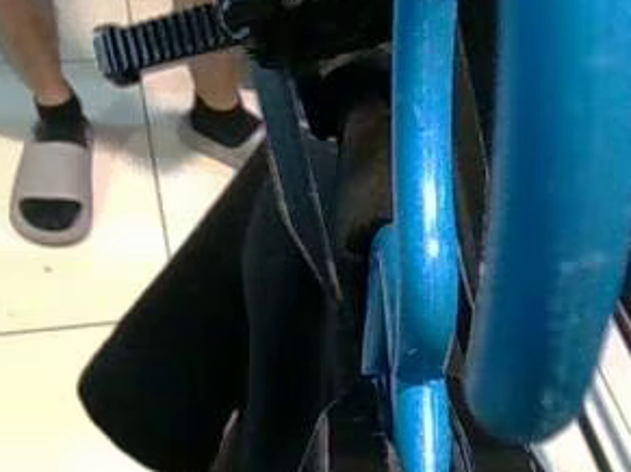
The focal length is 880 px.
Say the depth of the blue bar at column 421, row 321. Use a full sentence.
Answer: The blue bar at column 421, row 321 appears at a camera distance of 79 mm.
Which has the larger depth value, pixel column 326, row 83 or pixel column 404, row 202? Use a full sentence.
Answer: Comparing pixel column 404, row 202 and pixel column 326, row 83, the more distant object is pixel column 326, row 83.
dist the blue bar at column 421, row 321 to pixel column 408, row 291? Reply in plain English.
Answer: Straight-line distance, the blue bar at column 421, row 321 to pixel column 408, row 291: 3 mm.
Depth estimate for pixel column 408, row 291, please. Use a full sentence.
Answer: From the viewpoint of this photo, pixel column 408, row 291 is 79 mm away.
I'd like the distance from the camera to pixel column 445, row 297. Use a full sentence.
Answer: Pixel column 445, row 297 lies at roughly 80 mm from the camera.
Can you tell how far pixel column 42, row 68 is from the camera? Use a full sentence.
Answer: The distance from the camera to pixel column 42, row 68 comes out to 1180 mm.
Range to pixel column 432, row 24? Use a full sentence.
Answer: The picture puts pixel column 432, row 24 at a depth of 77 mm.
